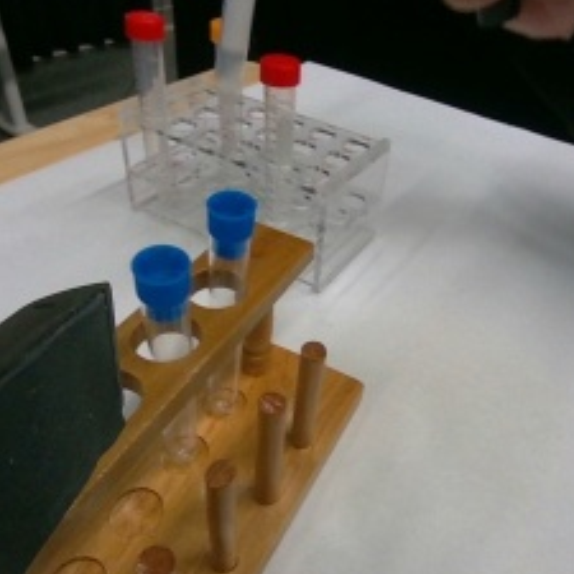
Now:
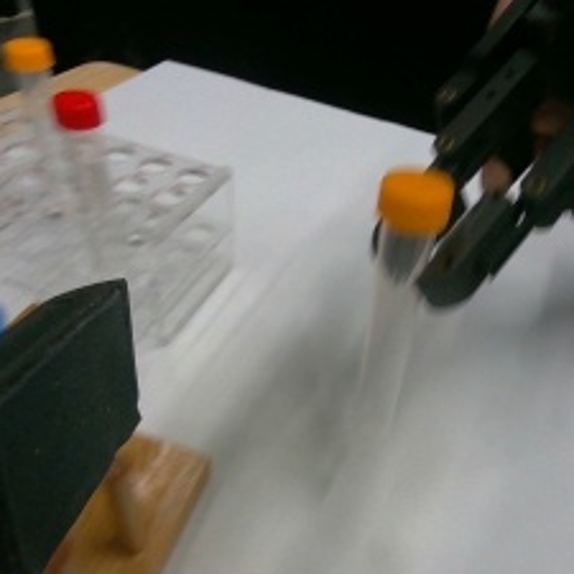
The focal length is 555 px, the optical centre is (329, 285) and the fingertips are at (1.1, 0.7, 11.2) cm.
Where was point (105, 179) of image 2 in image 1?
[289, 137]
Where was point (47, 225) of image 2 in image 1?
[229, 177]
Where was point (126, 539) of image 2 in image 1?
[297, 433]
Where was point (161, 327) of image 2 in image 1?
[318, 275]
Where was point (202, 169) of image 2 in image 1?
[363, 141]
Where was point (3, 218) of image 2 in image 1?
[192, 169]
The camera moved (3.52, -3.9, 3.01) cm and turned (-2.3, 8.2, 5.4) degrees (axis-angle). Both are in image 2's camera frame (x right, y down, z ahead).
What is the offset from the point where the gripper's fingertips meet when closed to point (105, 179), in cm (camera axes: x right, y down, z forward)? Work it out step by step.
Match in image 1: (289, 137)
Lens distortion: small
Corrected for the turn = (289, 137) rotated by (2.3, -8.2, -5.4) degrees = (191, 118)
Disparity in x = 191 - 105 = 86 px
Pixels from centre = 191 - 329 = -138 px
Depth = (focal length * move right - pixels from centre * move ahead) / disparity = (555 * 3.52 - (-138) * 3.01) / 86 = (1953.6 - (-415.38)) / 86 = 2368.98 / 86 = 27.5 cm
Right of the camera = (x - centre x) * depth / focal length = (105 - 329) * 27.5 / 555 = -11.1 cm
Down from the camera = (y - centre y) * depth / focal length = (179 - 285) * 27.5 / 555 = -5.3 cm
Offset = (right, down, depth) - fingertips = (-11.1, -5.3, 27.5) - (1.1, 0.7, 11.2) = (-12.2, -6.0, 16.3) cm
Would the fingertips close on that exact spot? no
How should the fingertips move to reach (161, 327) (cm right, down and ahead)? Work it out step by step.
Match in image 1: (318, 275)
Lens distortion: small
Corrected for the turn = (318, 275) rotated by (2.3, -8.2, -5.4) degrees = (236, 257)
Disparity in x = 236 - 161 = 75 px
Pixels from centre = 236 - 329 = -93 px
Depth = (focal length * move right - pixels from centre * move ahead) / disparity = (555 * 3.52 - (-93) * 3.01) / 75 = (1953.6 - (-279.93)) / 75 = 2233.53 / 75 = 29.8 cm
Right of the camera = (x - centre x) * depth / focal length = (161 - 329) * 29.8 / 555 = -9.0 cm
Down from the camera = (y - centre y) * depth / focal length = (327 - 285) * 29.8 / 555 = 2.3 cm
Offset = (right, down, depth) - fingertips = (-9.0, 2.3, 29.8) - (1.1, 0.7, 11.2) = (-10.1, 1.6, 18.6) cm
Would the fingertips close on that exact spot? no
